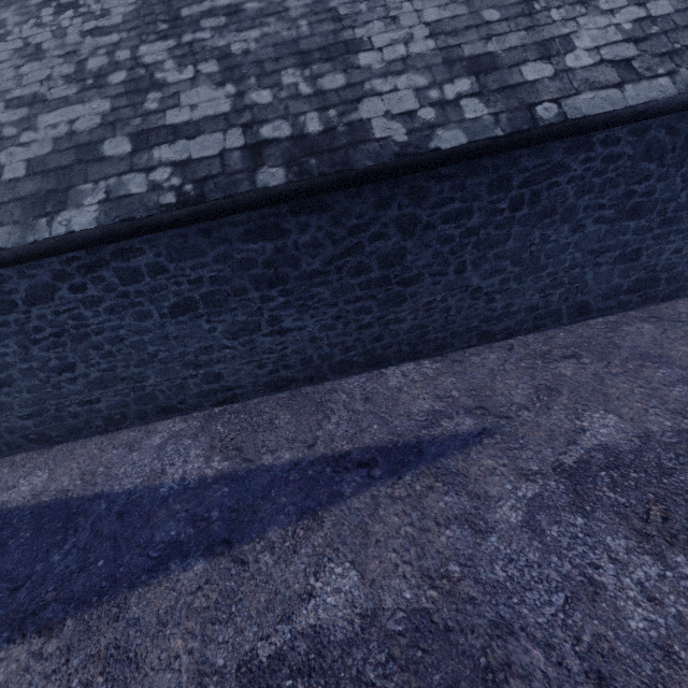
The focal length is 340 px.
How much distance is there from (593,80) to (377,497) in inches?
210

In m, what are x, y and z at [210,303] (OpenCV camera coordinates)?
(-1.78, -0.54, 4.57)

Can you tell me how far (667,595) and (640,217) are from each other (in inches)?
178

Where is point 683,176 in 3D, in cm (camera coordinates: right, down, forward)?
(444, -219, 450)

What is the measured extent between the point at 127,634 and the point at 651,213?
7.69 meters

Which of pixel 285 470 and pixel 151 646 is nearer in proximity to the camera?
pixel 151 646

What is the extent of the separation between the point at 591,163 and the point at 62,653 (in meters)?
7.51

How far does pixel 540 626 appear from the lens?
2547mm

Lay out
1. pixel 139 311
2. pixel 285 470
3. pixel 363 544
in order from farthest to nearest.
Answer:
pixel 139 311, pixel 285 470, pixel 363 544

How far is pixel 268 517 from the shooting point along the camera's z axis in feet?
12.1

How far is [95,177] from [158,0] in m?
2.97

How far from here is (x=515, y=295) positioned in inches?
201

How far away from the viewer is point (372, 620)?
277 centimetres

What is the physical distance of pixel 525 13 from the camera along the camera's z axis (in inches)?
168

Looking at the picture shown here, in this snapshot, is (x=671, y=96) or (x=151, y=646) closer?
(x=151, y=646)

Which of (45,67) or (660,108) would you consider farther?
(45,67)

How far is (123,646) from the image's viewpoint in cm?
295

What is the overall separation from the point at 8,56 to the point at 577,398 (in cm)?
876

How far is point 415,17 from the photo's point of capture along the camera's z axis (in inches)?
171

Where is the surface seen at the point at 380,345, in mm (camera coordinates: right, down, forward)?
(551, 25, 5262)

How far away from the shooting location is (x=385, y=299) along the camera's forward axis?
4867 mm

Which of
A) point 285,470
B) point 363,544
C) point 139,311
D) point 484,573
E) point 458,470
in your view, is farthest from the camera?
point 139,311

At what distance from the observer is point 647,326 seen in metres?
5.12
